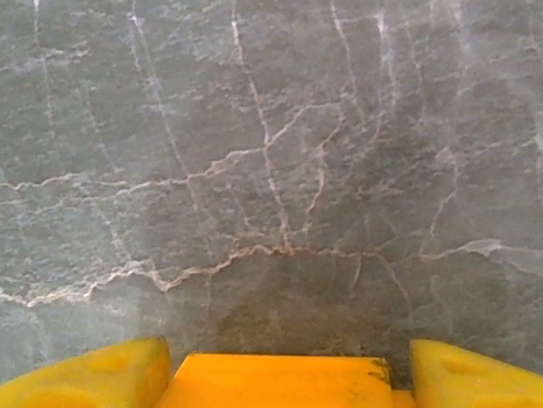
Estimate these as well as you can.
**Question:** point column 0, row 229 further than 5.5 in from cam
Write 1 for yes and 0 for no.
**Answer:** 0

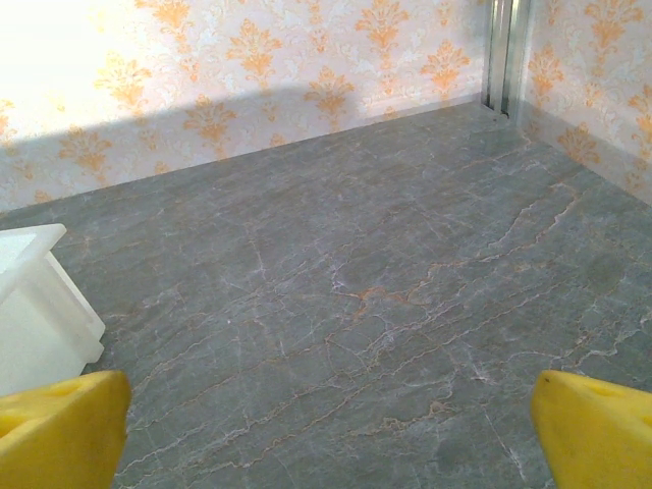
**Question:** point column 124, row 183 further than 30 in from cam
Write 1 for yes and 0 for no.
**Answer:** 0

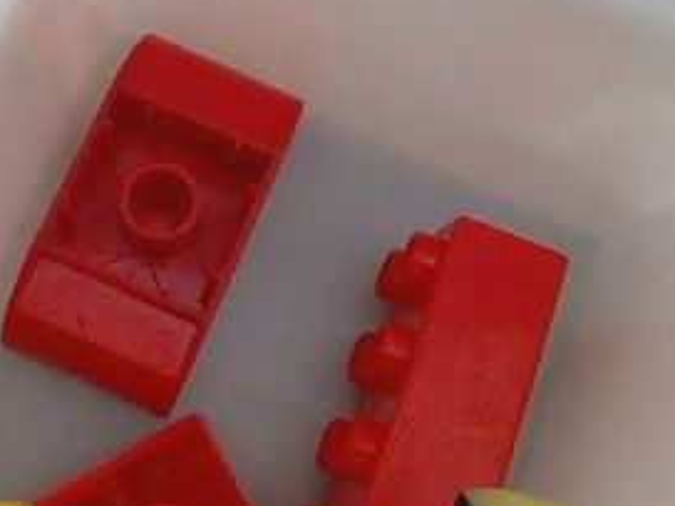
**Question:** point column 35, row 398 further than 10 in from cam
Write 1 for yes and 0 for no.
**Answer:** 0

